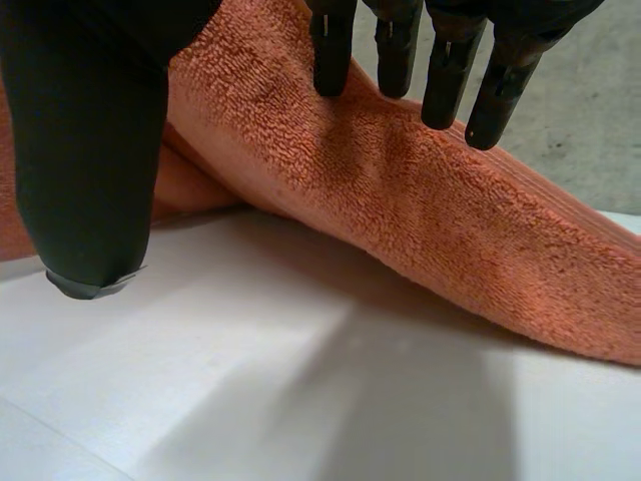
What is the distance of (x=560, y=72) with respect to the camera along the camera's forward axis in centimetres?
48.8

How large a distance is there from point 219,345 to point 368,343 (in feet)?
0.247

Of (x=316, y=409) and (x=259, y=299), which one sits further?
(x=259, y=299)

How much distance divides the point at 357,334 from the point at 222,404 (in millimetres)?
78

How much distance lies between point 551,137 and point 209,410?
21.11 inches

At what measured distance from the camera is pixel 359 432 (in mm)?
152

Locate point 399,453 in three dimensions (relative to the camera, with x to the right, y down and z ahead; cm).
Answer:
(3.0, 7.9, 14.3)

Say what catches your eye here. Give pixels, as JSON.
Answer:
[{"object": "towel", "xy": [420, 210]}]

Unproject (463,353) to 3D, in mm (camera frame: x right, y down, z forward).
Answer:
(73, 58, 197)

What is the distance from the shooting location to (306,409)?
162mm

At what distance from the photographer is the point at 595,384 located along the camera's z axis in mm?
180

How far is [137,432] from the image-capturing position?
15.1 cm

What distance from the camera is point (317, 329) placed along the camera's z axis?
213mm

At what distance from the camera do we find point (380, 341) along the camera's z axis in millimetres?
205

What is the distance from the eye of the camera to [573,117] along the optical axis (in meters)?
0.496

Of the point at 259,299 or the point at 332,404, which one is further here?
the point at 259,299

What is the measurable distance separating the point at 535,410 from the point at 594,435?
21 mm

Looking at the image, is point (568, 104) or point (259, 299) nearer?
point (259, 299)
